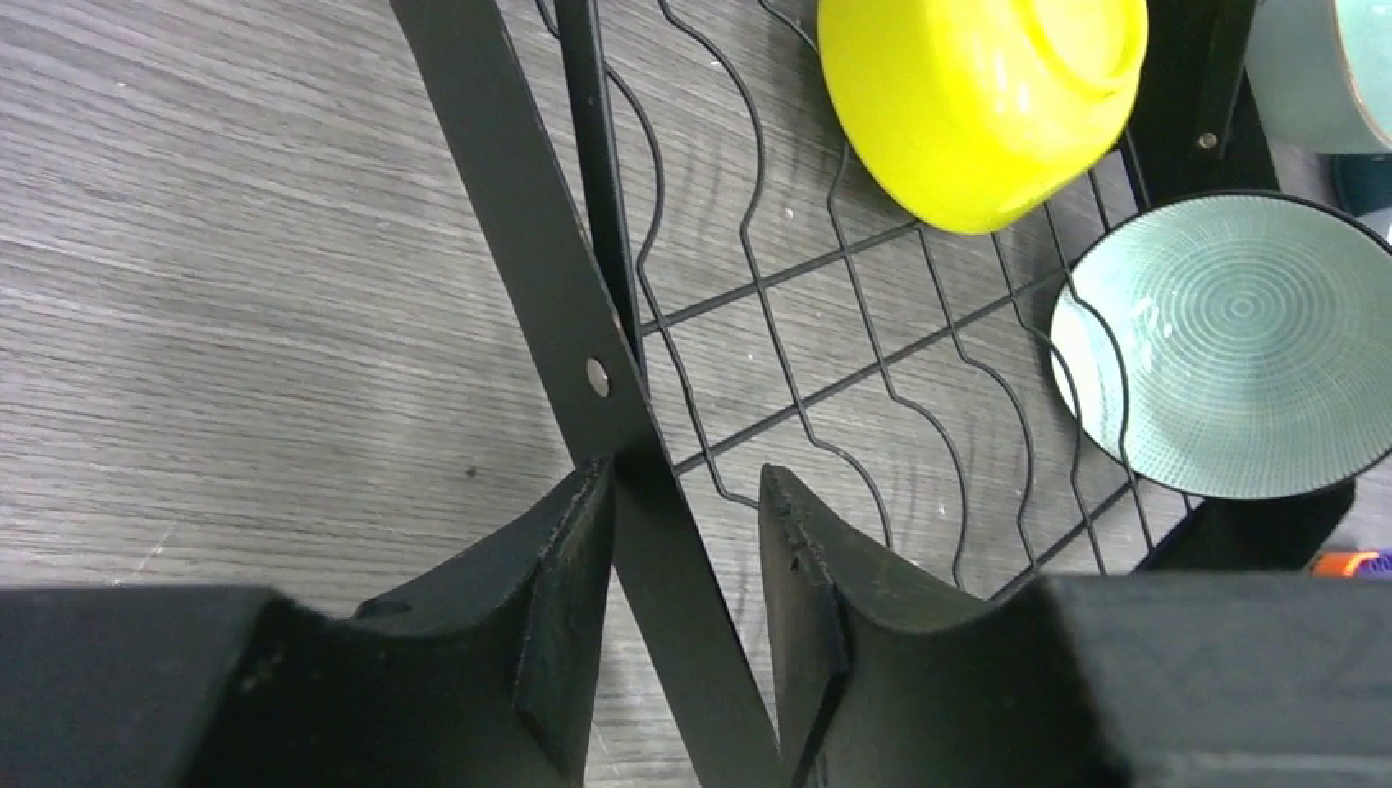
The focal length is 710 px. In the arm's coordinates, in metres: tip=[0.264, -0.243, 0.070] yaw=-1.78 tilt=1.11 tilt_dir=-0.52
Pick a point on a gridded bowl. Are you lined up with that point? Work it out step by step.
Gridded bowl: at (1235, 286)
Going straight down, the gripper lands at: (584, 488)
Error right in the picture ~ 0.223 m
Error up in the picture ~ 0.074 m
Picture right, in the arm's axes = (cos(yaw), sin(yaw)) = (cos(-1.78), sin(-1.78)) = (-0.208, -0.978)
Picture up, in the arm's axes = (-sin(yaw), cos(yaw)) = (0.978, -0.208)
Move = error right * picture right + error up * picture up = 0.223 * (-0.208, -0.978) + 0.074 * (0.978, -0.208) = (0.026, -0.233) m
Target = tip + move = (0.264, -0.243) + (0.026, -0.233) = (0.290, -0.476) m
Distance to move = sqrt(0.026**2 + (-0.233)**2) = 0.234 m
Lined up (within 0.02 m)? 0.234 >= 0.02, so no
